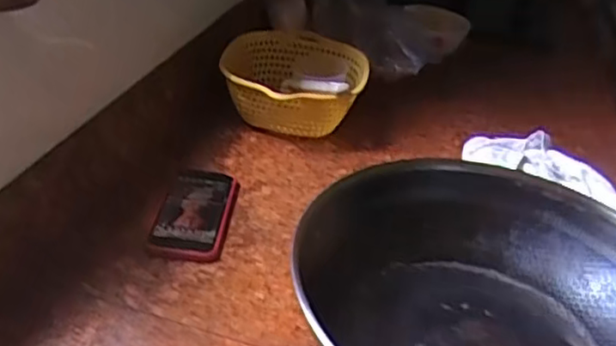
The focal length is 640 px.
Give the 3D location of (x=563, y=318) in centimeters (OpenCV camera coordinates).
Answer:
(22.6, 12.9, 56.8)

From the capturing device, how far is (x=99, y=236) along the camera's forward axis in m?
0.581

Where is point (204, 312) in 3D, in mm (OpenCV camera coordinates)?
(-86, 117, 538)

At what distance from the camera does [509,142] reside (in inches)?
29.97

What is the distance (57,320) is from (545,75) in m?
0.997

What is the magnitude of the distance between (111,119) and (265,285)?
0.738 ft

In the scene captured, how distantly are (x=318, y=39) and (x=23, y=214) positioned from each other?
1.511 ft

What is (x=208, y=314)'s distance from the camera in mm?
536

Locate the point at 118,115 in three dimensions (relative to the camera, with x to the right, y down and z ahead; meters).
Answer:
(-0.189, -0.057, 0.639)

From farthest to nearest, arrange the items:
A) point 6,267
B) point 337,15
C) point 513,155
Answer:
point 337,15
point 513,155
point 6,267

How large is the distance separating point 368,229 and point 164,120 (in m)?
0.267

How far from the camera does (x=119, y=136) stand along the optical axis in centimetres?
63.6

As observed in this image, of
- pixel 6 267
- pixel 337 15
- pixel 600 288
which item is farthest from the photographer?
pixel 337 15

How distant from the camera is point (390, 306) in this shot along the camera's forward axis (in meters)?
0.551

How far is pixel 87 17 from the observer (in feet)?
2.887

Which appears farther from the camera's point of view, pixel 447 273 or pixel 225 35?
pixel 225 35

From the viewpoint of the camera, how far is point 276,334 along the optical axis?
0.524 meters

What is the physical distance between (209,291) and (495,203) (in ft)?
0.924

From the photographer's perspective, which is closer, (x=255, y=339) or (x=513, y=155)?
(x=255, y=339)

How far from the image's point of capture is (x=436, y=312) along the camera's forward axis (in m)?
0.556

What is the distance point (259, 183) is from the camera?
2.301ft

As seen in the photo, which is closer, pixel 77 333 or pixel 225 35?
pixel 77 333

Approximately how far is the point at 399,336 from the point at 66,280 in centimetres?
28.0
